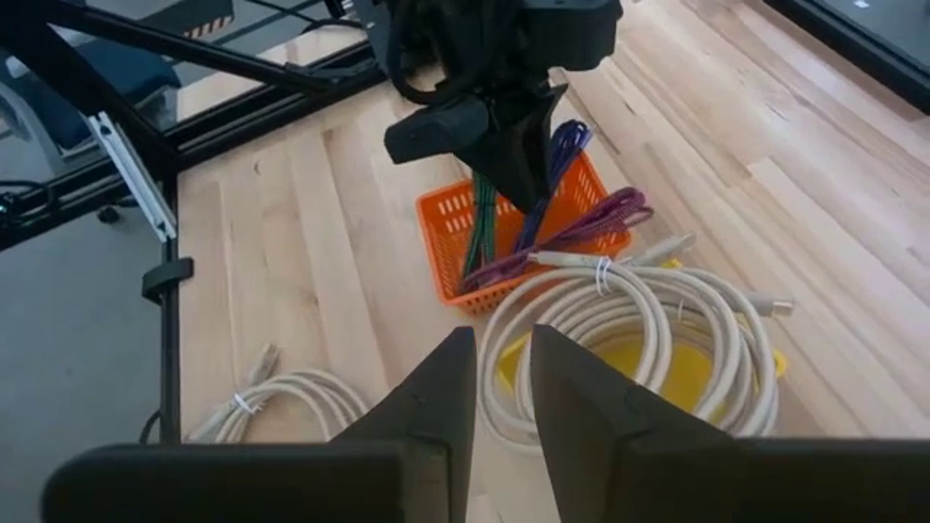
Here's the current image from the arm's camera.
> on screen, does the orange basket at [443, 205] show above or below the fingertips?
In the picture, the orange basket at [443, 205] is above the fingertips.
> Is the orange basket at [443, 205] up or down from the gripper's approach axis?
You'd move down.
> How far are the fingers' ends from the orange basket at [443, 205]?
12.8 inches, roughly.
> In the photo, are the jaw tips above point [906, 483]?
Yes.
